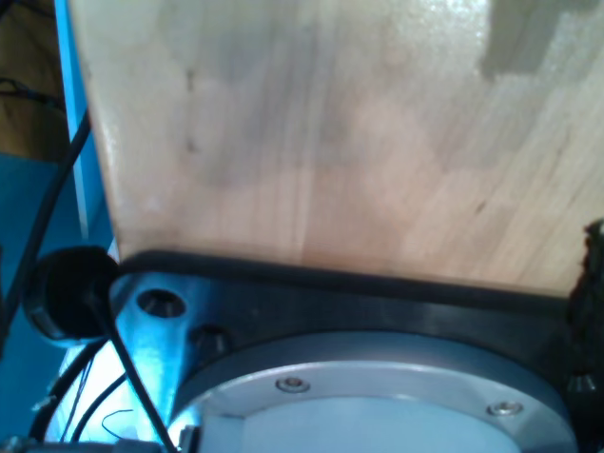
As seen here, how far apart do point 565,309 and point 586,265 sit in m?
0.016

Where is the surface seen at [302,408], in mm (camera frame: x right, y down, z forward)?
(0, 45, 143)

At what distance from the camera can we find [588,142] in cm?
10.7

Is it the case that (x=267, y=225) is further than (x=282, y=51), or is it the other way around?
(x=267, y=225)

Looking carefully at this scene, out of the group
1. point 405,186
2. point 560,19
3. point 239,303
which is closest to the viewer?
point 560,19

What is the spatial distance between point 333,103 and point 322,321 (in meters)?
0.058

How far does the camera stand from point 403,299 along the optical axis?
135 millimetres

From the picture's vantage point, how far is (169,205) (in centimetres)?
12.4

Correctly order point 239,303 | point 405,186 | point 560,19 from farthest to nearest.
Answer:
point 239,303, point 405,186, point 560,19

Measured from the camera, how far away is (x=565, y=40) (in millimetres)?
94

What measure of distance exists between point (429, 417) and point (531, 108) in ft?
0.254

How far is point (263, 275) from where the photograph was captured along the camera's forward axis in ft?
0.440

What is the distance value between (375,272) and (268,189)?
3.5 cm

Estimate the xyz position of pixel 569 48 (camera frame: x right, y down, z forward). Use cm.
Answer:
(4.3, -2.9, 9.4)

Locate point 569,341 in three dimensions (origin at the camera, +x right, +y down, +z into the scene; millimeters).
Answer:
(63, 27, 137)

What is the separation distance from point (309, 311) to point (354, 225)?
0.087 feet

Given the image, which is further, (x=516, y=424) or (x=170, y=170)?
(x=516, y=424)

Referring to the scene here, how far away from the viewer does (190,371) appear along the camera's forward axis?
157mm

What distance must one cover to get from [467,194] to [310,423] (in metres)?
0.066

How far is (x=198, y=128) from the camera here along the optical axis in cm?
10.9

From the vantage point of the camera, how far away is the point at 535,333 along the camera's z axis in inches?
5.58

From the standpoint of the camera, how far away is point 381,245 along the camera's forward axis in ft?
0.425

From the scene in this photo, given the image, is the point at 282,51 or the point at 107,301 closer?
the point at 282,51
